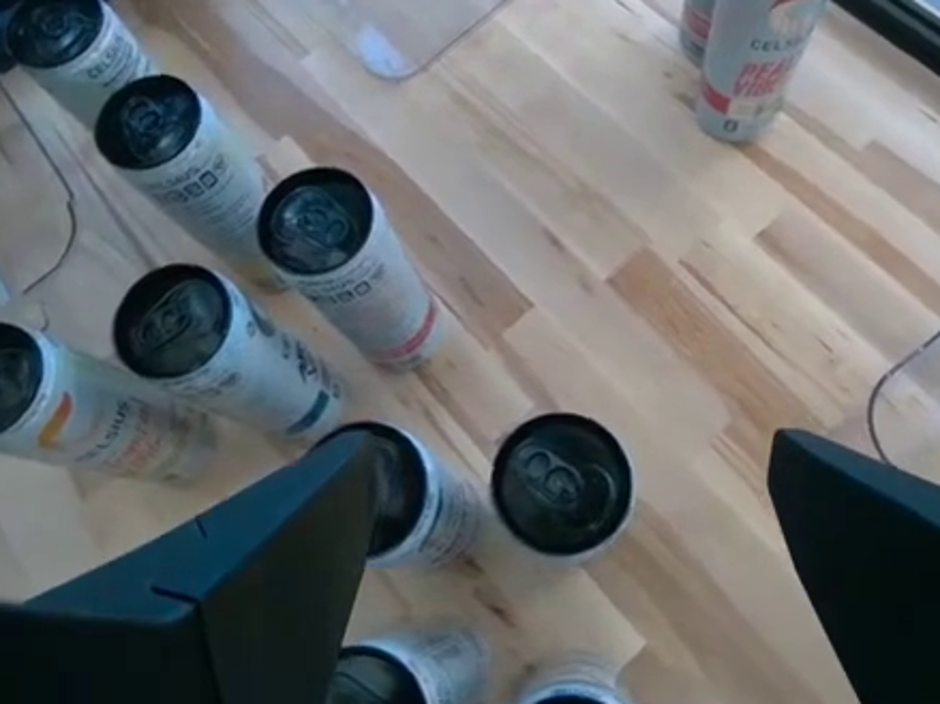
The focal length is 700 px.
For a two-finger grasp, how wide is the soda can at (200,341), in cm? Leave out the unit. 5.2
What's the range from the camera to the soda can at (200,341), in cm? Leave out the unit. 30.0
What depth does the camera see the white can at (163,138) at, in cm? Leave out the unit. 33.6
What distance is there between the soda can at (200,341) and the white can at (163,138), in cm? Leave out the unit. 11.0
